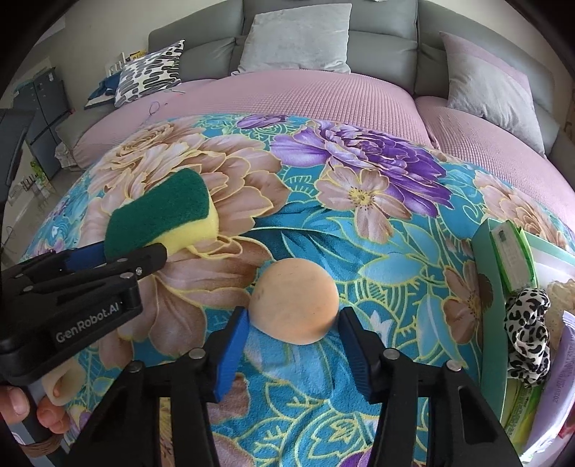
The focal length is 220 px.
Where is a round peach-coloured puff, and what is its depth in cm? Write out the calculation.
Pixel: (294, 304)
Edges: (256, 283), (335, 318)
Size in the image = sqrt((335 - 256)^2 + (318 - 283)^2) = 86 px
Real size ≈ 4.7 cm
Depth = focal length * real size / size in the image = 220 * 4.7 / 86 = 12.0 cm
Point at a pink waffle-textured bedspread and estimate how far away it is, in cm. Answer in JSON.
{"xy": [356, 99], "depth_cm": 33.7}
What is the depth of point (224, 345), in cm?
8.4
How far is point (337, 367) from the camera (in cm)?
10.8
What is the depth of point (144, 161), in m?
0.239
